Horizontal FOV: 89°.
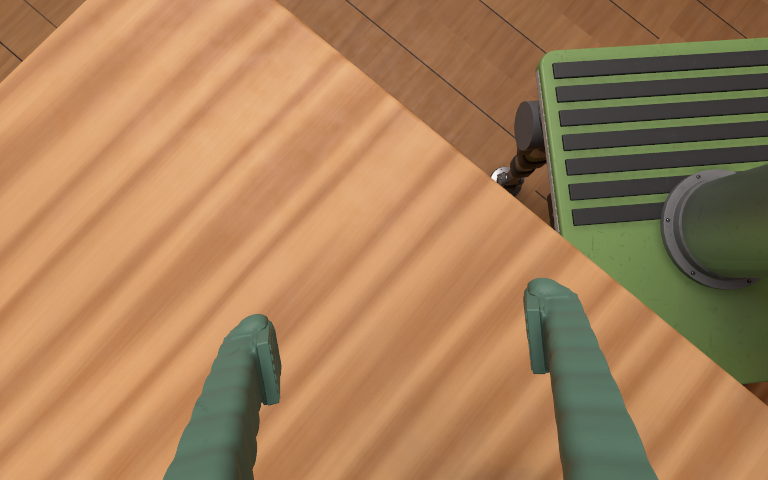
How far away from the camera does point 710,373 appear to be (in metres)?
0.384

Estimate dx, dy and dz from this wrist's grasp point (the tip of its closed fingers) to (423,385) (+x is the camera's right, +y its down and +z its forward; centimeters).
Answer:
(2.9, 8.7, 14.6)

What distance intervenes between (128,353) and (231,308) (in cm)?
10.3

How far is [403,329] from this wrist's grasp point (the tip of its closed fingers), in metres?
0.155

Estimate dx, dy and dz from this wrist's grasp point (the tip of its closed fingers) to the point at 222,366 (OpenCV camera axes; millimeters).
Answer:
(-81, 4, -55)

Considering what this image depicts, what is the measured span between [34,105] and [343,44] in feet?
3.157

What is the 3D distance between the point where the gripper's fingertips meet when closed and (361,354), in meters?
0.161

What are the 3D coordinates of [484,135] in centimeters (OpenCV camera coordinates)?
(30.6, -31.8, 118.4)

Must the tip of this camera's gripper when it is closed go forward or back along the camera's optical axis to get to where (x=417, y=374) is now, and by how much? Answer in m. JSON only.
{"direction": "forward", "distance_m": 0.147}

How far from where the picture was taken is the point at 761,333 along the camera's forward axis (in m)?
0.626

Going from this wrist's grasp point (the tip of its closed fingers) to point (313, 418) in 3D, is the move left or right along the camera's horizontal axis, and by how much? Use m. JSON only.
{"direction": "left", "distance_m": 0.076}

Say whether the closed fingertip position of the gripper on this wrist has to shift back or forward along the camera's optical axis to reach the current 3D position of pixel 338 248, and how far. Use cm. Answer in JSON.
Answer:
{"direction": "forward", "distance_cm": 15.7}

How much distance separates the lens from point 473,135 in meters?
1.183

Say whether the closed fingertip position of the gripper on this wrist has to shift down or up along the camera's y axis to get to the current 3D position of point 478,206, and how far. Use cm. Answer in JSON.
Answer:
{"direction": "up", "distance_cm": 8.6}

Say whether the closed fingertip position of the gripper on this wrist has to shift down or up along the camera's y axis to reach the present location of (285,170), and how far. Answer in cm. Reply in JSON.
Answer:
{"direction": "up", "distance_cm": 12.2}

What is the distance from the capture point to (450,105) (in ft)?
3.906

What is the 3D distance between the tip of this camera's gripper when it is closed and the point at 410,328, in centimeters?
15.6

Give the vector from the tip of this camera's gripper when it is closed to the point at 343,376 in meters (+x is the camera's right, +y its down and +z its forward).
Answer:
(-0.048, 0.078, 0.144)

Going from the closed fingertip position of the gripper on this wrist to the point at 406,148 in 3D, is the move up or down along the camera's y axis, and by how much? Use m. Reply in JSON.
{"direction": "up", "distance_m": 0.146}

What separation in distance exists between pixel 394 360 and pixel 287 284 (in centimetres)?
12.7
